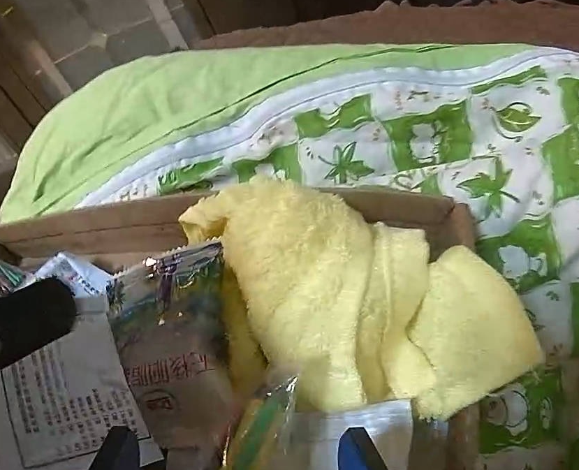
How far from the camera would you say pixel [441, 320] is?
Pixel [441, 320] is at a depth of 13.8 cm.
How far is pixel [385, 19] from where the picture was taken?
The estimated depth of pixel [385, 19] from the camera is 43.0 cm.
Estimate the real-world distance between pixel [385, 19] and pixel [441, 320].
The estimated distance from pixel [441, 320] to pixel [385, 19] is 40.1 cm.
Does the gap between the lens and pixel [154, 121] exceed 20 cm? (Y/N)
Y
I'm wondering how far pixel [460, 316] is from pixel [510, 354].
Straight-line distance, pixel [510, 354] to pixel [460, 316]: 2.2 cm.
